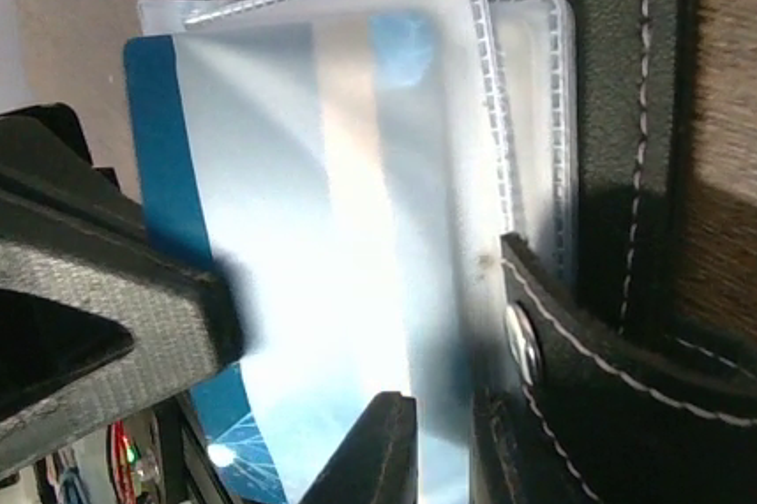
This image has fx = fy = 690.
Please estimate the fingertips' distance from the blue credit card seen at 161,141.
6.1 centimeters, roughly.
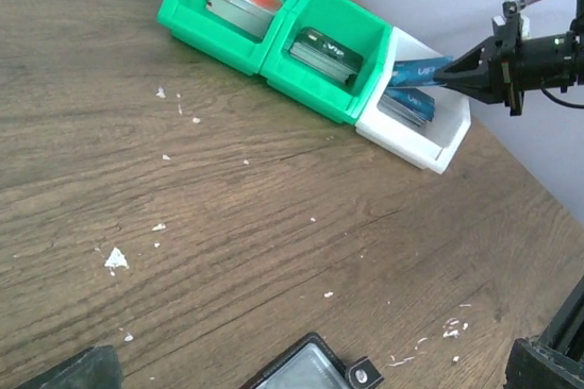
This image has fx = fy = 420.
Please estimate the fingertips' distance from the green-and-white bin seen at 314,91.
40.8 centimeters, roughly.
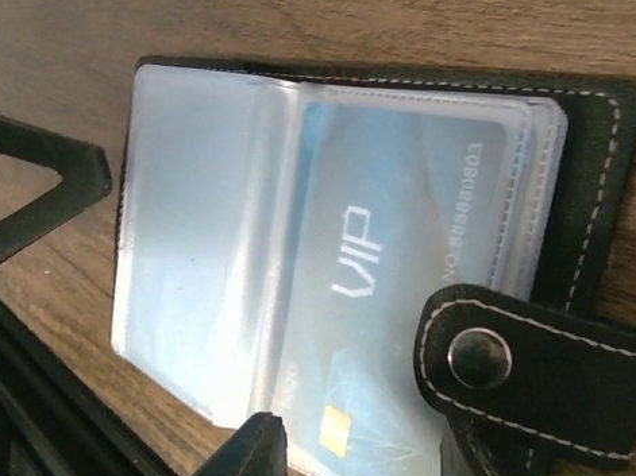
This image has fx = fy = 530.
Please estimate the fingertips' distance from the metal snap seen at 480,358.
2.8 centimeters, roughly.
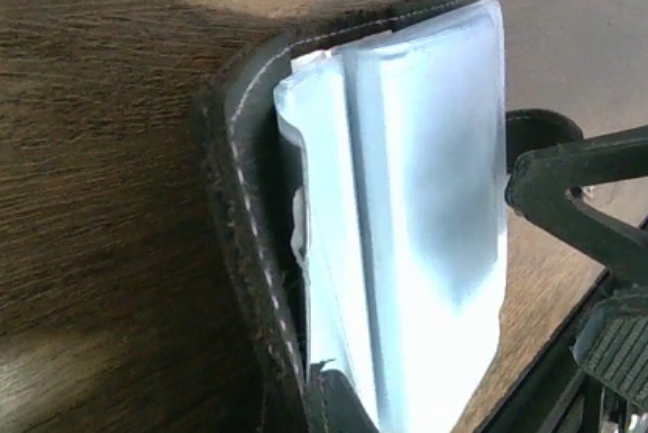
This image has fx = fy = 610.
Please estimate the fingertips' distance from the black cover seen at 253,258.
2.5 centimeters, roughly.
